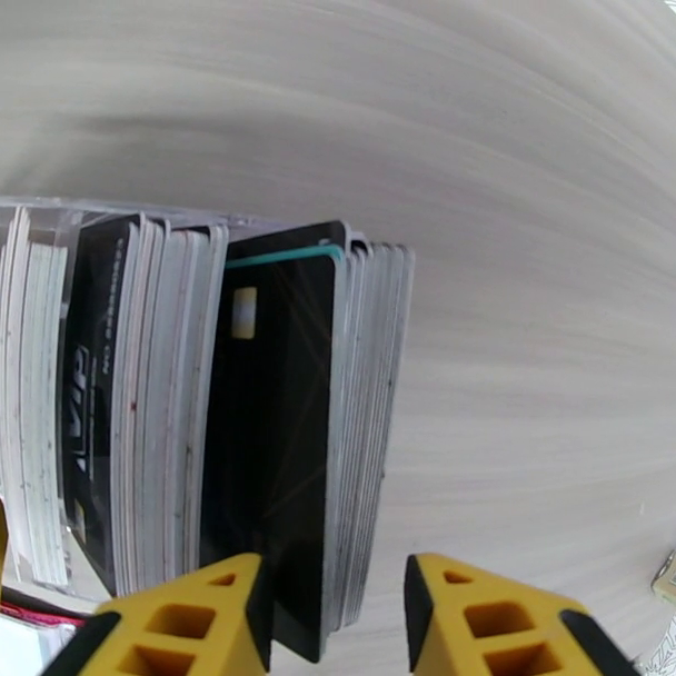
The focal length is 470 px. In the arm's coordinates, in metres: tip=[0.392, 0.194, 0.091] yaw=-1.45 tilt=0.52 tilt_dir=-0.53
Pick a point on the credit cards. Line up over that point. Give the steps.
Credit cards: pixel (280, 445)
Where the gripper would land: (358, 576)
Error right in the image: about -0.014 m
Error up in the image: about 0.030 m
Image right, in the arm's axes = (cos(yaw), sin(yaw)) = (cos(-1.45), sin(-1.45)) = (0.121, -0.993)
Image up, in the arm's axes = (-sin(yaw), cos(yaw)) = (0.993, 0.121)
Move = error right * image right + error up * image up = -0.014 * (0.121, -0.993) + 0.030 * (0.993, 0.121) = (0.028, 0.018) m
Goal = tip + move = (0.392, 0.194) + (0.028, 0.018) = (0.420, 0.212) m
Length of the move = sqrt(0.028^2 + 0.018^2) = 0.033 m
Lined up already (within 0.02 m)? 0.033 >= 0.02, so no
